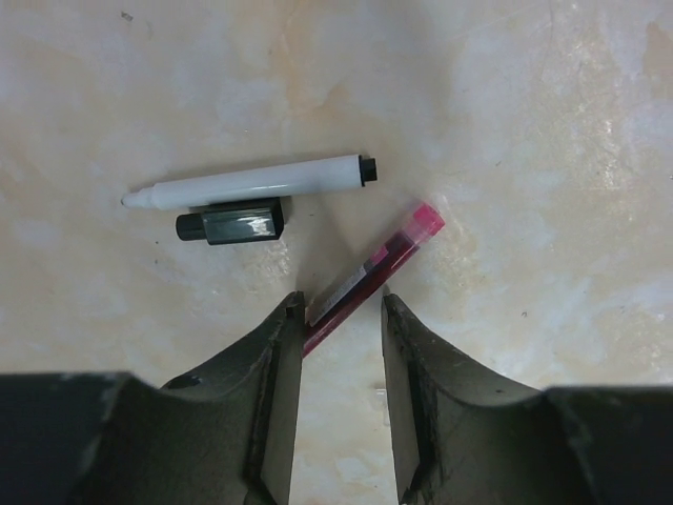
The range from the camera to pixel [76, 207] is 14.2 centimetres.
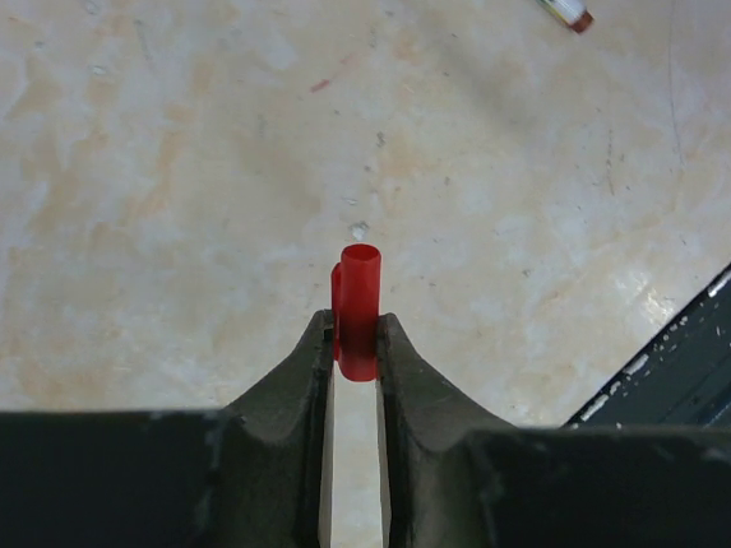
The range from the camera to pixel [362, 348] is 14.1 centimetres.
